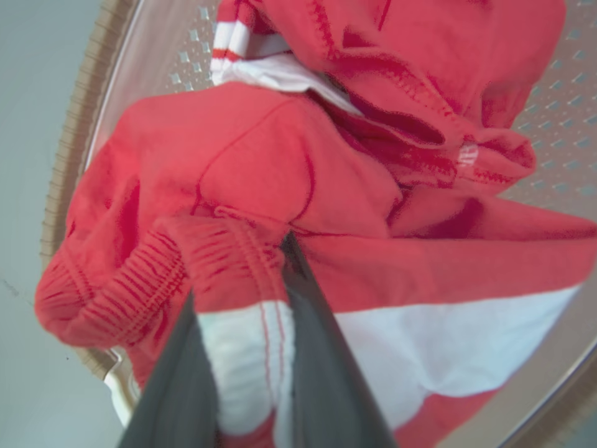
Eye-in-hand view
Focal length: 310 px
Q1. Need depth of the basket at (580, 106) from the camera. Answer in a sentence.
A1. Seen from the camera, the basket at (580, 106) lies at a depth of 166 mm.

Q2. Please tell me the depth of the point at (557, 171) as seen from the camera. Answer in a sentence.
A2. The point at (557, 171) appears at a camera distance of 169 mm.

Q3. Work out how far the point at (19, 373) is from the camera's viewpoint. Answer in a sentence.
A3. The point at (19, 373) has a depth from the camera of 363 mm.

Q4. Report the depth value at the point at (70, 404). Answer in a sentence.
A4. From where the picture was taken, the point at (70, 404) is about 367 mm away.

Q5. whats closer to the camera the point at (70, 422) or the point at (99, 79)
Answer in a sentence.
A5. Comparing the point at (70, 422) and the point at (99, 79), the smaller distance from the camera belongs to the point at (99, 79).

